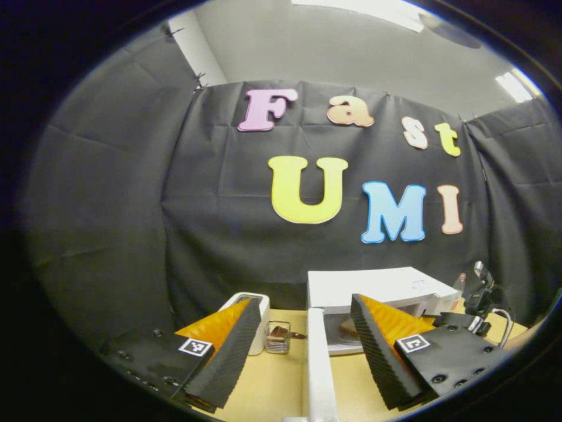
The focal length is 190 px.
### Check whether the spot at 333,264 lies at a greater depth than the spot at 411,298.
Yep

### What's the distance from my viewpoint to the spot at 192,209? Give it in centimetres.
76.9 centimeters

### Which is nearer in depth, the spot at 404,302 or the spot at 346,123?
The spot at 404,302

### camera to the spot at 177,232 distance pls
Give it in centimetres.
75.9 centimeters

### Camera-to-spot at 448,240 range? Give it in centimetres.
71.1 centimeters

